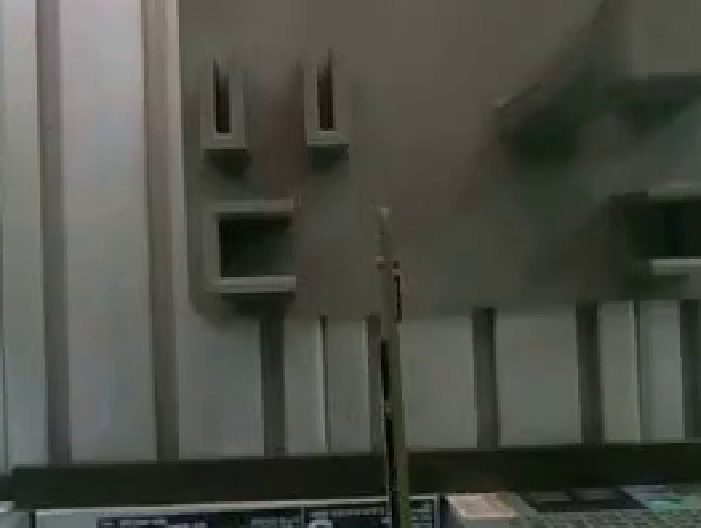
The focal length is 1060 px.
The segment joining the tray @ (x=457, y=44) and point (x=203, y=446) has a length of 17.6 centimetres.
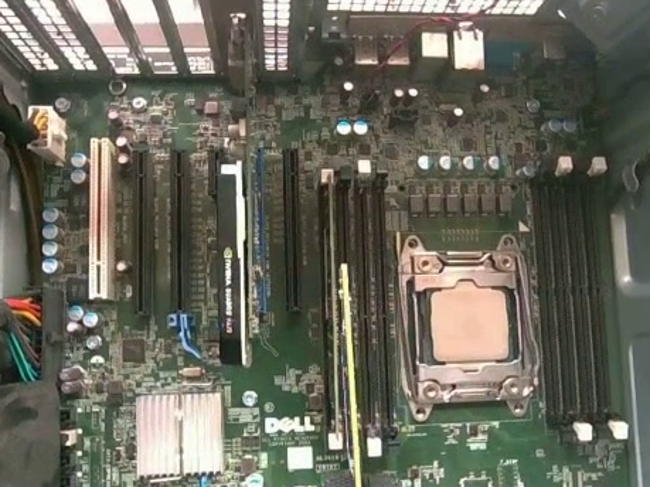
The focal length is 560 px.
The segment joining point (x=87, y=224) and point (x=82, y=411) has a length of 10.0 centimetres.
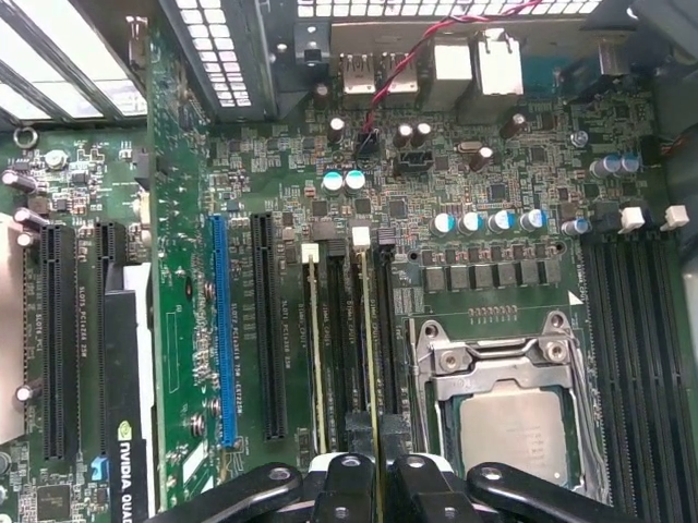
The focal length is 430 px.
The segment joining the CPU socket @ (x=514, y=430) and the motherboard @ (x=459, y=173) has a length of 11.1 centimetres.
